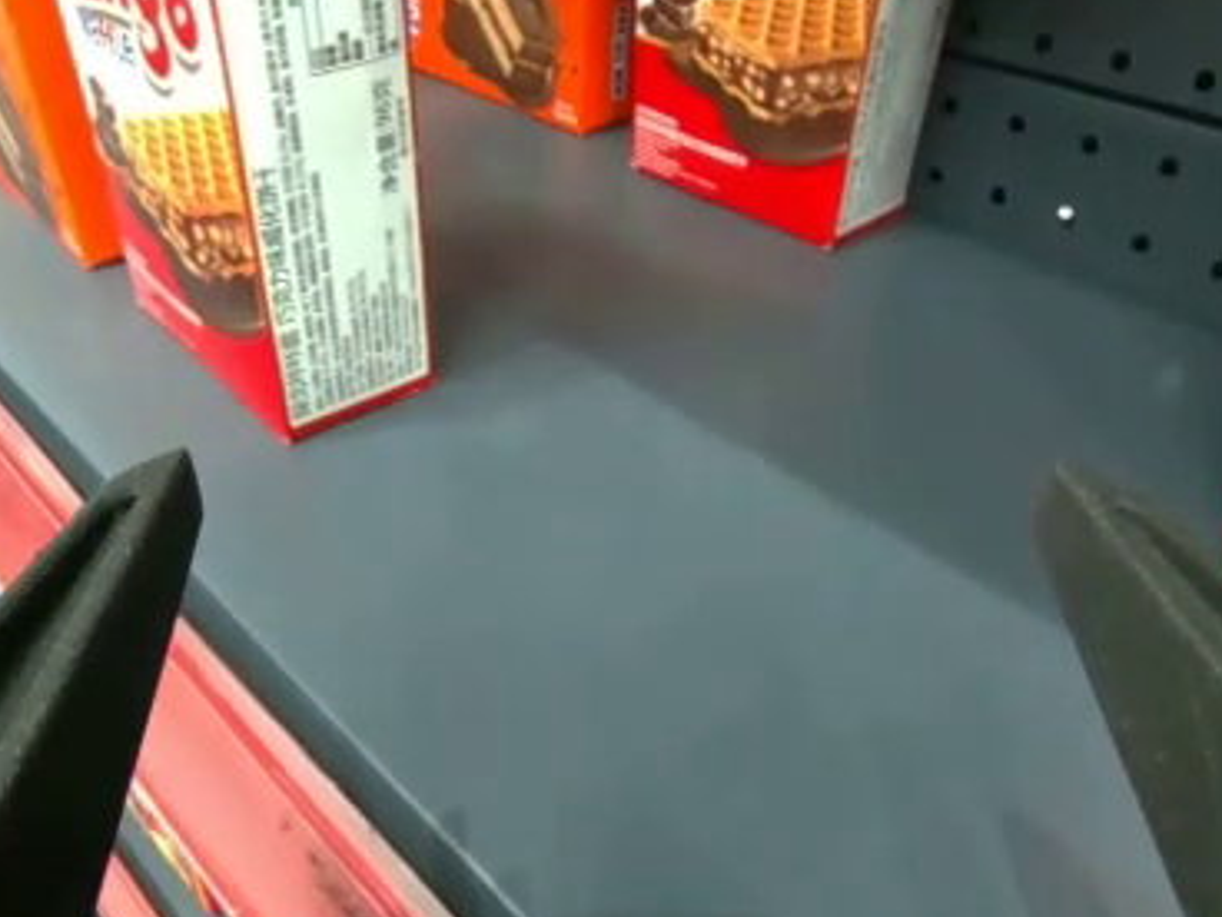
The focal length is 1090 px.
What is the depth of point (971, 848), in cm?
19.6
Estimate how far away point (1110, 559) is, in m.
0.108
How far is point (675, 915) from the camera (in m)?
0.187
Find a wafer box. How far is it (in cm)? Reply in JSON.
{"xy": [791, 14], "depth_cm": 35.1}
